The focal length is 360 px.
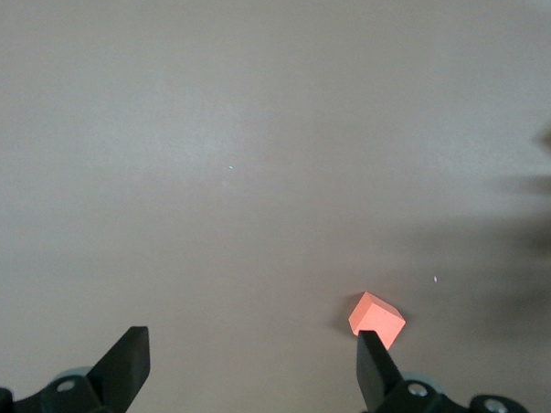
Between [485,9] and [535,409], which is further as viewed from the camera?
[535,409]

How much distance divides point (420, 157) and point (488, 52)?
0.637 feet

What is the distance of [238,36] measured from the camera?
0.587 m

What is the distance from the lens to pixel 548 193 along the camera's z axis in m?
0.580

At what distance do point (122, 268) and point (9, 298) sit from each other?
0.754 ft

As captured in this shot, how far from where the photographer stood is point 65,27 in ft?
1.976

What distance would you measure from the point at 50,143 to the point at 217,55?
1.092ft

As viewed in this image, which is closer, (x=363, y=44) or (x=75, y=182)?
(x=363, y=44)

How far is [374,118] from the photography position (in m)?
0.585

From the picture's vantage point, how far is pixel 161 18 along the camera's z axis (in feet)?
1.941

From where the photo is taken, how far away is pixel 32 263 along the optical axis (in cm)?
64.3

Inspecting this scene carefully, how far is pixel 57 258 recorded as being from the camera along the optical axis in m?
0.639

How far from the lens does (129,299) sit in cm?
63.8

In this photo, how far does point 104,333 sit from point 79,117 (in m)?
0.391

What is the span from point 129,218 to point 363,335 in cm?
56.7

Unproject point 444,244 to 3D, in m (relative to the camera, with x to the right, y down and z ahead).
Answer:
(0.287, 0.065, 0.597)

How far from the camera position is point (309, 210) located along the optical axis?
605mm

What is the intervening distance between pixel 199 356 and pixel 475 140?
23.93 inches

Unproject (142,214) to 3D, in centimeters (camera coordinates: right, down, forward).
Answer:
(-23.5, 1.4, 62.2)

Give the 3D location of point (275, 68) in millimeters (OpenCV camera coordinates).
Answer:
(0, -227, 588)
